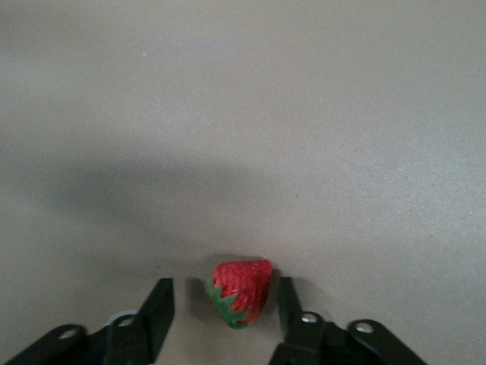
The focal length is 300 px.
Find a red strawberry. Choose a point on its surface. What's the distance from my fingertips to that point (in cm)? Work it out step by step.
Where the fingertips would meet: pixel (225, 290), depth ≈ 16.4 cm
Red strawberry: pixel (237, 288), depth ≈ 14.1 cm
Ahead = object depth - fingertip depth = 14.1 - 16.4 = -2.3 cm
Right of the fingertips ≈ 0.7 cm
Down from the fingertips ≈ -0.9 cm
Total distance = sqrt(ahead^2 + right^2 + down^2) = sqrt((-2.3)^2 + 0.7^2 + (-0.9)^2) = 2.6 cm
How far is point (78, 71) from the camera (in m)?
0.18
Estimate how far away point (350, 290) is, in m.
0.16
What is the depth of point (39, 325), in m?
0.18
